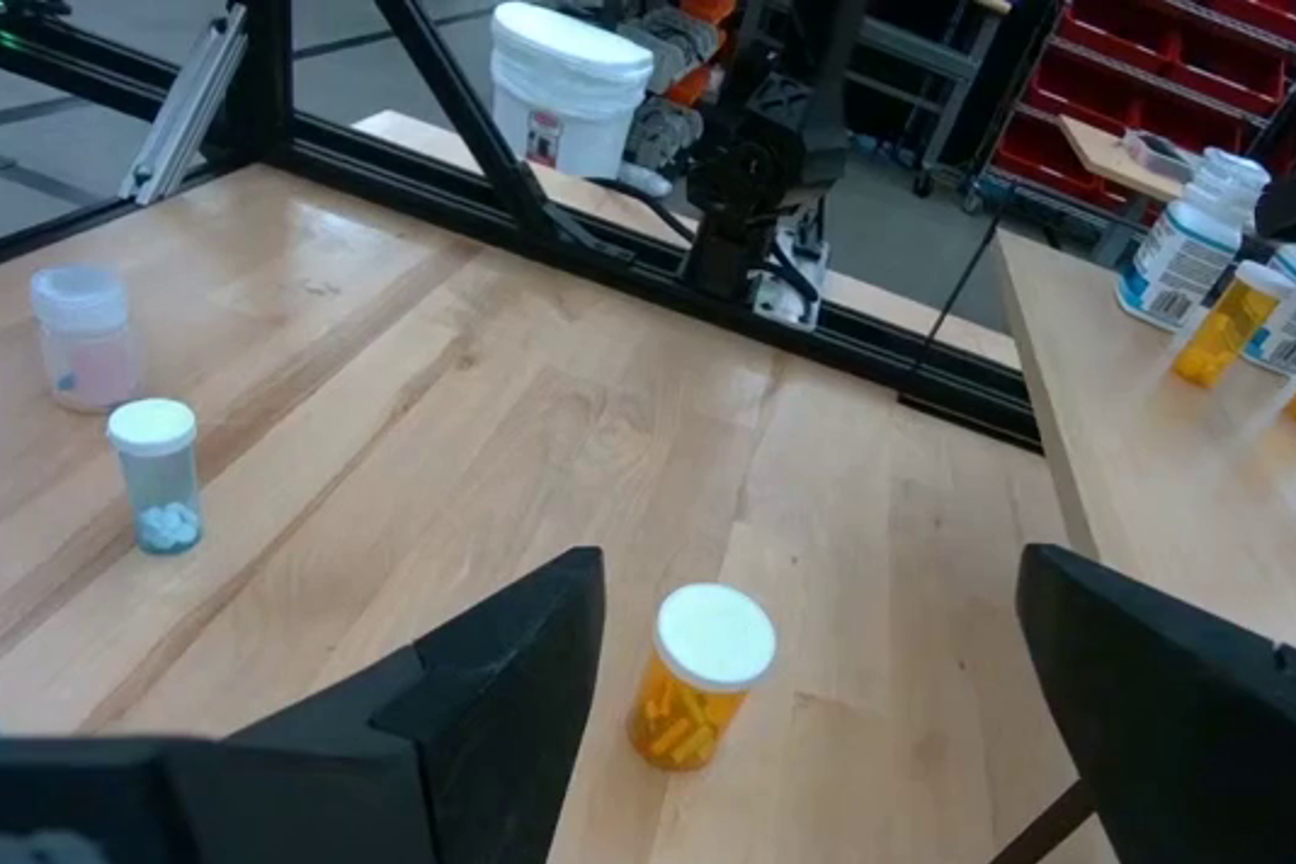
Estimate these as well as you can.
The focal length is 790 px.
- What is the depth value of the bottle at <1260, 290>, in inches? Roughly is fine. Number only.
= 15
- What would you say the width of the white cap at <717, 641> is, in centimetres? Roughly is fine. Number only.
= 4
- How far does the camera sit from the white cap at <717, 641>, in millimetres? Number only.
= 283
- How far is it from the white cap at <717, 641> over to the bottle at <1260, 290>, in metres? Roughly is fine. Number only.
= 0.31
